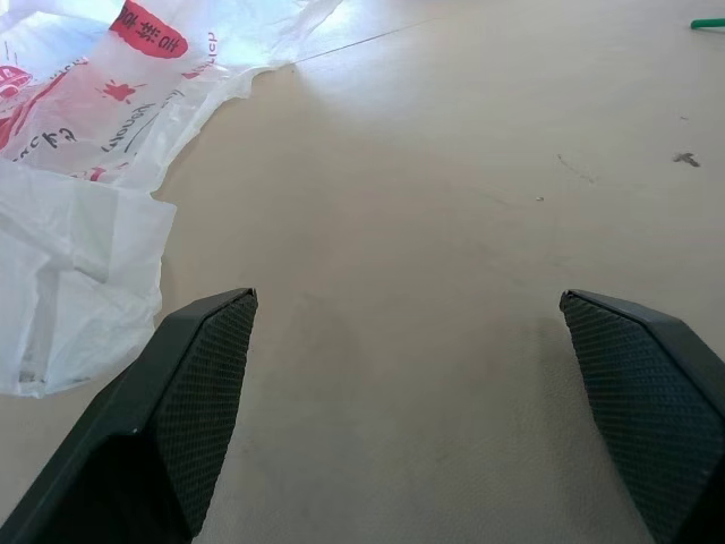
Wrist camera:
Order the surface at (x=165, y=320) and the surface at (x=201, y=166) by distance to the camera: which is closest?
The surface at (x=165, y=320).
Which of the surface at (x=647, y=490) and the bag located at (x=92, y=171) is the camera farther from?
The bag located at (x=92, y=171).
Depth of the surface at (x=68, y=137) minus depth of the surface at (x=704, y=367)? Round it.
0.14 m.
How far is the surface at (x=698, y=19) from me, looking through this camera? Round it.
0.19 m.
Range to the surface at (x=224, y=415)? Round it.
0.08 m.
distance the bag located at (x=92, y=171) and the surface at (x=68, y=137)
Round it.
0.03 m.
